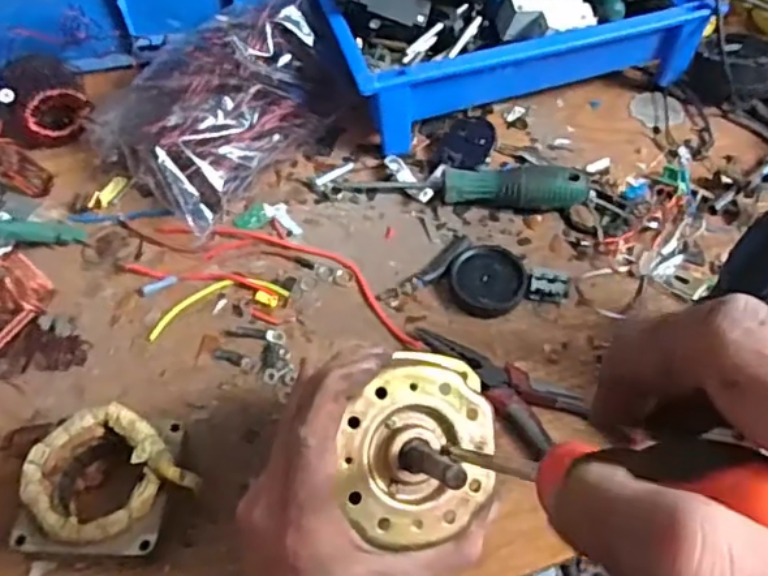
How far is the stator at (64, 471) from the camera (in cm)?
39.9
